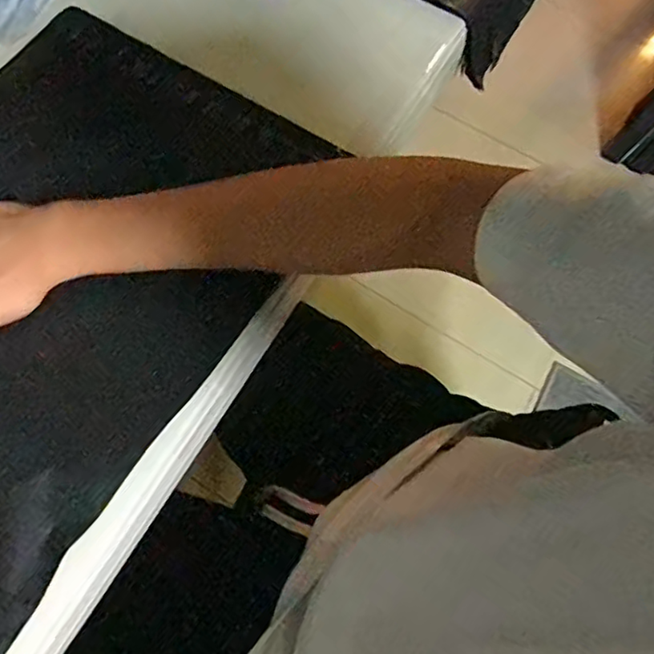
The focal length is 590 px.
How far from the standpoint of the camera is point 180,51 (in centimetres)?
52.1

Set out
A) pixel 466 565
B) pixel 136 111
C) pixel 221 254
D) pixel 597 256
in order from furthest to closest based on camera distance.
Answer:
pixel 136 111 → pixel 221 254 → pixel 466 565 → pixel 597 256

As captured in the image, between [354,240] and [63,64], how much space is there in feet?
1.03

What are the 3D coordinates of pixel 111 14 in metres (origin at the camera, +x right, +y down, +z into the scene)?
(-0.192, -0.280, 0.491)

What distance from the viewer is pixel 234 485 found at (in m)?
0.63

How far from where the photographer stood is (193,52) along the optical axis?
0.52 meters

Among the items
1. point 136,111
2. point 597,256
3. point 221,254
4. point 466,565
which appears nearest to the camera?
point 597,256

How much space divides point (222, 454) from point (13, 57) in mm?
432

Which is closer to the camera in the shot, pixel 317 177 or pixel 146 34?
pixel 317 177

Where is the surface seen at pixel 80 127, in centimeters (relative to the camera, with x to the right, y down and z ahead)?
(-21.0, -17.1, 47.4)

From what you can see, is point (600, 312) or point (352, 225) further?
point (352, 225)

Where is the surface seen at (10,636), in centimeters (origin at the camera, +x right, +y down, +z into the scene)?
(-17.1, 16.5, 31.8)

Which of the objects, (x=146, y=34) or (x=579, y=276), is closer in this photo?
(x=579, y=276)

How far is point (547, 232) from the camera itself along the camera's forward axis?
0.30m

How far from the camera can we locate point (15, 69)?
0.48m

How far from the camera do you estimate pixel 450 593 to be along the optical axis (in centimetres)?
35.0

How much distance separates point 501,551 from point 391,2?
0.48m

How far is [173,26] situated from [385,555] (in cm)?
46.6

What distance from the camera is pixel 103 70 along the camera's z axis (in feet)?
1.56

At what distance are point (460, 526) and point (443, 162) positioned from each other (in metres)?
0.21

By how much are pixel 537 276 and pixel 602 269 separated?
0.102 ft

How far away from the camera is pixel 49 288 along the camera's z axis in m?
0.37

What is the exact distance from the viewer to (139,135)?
473mm
